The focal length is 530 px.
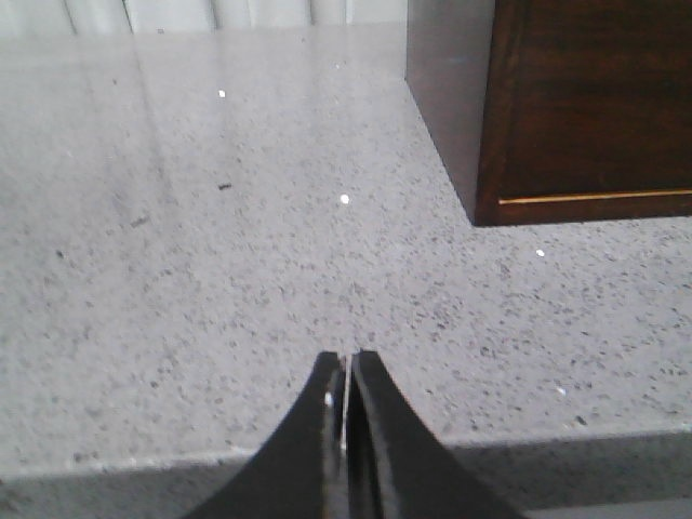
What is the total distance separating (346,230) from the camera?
27.4 centimetres

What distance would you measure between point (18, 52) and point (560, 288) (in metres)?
0.691

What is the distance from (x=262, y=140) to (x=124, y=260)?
0.153 m

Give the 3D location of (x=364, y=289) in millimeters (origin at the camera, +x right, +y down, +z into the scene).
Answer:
(8, 23, 233)

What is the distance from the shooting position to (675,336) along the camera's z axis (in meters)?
0.200

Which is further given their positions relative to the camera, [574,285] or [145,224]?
[145,224]

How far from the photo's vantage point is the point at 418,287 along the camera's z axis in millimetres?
233

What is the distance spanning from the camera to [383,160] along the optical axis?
0.345 metres

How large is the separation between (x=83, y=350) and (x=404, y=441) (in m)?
0.175

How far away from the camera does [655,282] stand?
226 millimetres

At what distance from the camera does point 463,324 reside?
0.211 m

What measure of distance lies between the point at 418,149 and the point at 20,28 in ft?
2.045

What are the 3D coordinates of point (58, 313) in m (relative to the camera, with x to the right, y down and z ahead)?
(-0.124, 0.032, 0.232)

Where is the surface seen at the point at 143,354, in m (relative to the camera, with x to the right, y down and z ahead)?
(-0.079, 0.045, 0.208)

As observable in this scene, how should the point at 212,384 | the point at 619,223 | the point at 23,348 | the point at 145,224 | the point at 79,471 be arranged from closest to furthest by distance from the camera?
the point at 79,471, the point at 212,384, the point at 23,348, the point at 619,223, the point at 145,224

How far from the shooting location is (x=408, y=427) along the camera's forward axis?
0.270 feet

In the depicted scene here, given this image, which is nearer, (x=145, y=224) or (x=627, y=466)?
(x=627, y=466)

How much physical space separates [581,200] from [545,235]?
0.081 ft

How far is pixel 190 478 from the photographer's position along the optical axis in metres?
0.169

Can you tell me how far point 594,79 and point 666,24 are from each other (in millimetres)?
32

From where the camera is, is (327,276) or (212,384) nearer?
(212,384)

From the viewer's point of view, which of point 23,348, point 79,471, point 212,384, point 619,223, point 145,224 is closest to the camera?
point 79,471

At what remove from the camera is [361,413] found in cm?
8.8
